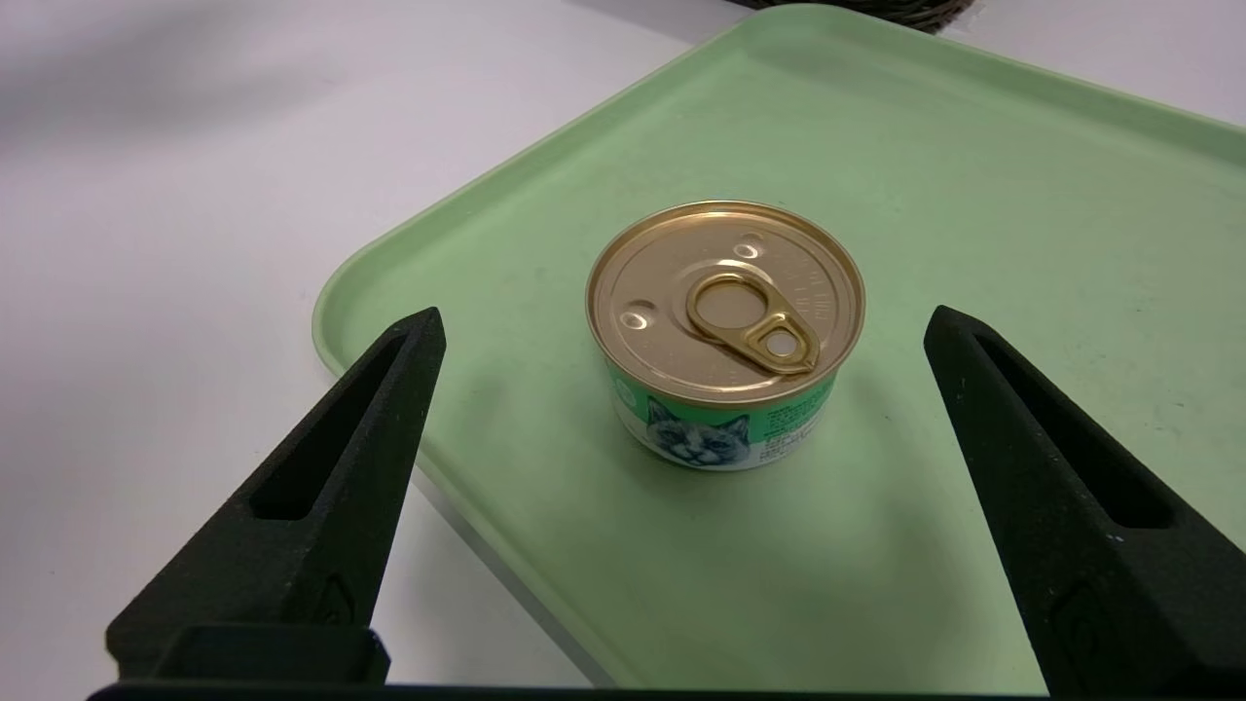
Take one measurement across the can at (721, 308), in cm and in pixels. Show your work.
Real span ~ 7.0 cm
Edges: (652, 449), (772, 208)
Span in the image = sqrt((772 - 652)**2 + (449 - 208)**2) = 269 px
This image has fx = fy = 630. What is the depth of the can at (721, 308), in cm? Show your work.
Distance from the camera = focal length * real span / span in the image = 630 * 7.0 / 269 = 16.4 cm
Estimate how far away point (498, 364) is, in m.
0.188
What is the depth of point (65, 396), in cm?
19.6
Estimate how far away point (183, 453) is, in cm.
17.9
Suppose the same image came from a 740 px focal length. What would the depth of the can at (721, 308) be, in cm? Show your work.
Distance from the camera = focal length * real span / span in the image = 740 * 7.0 / 269 = 19.3 cm
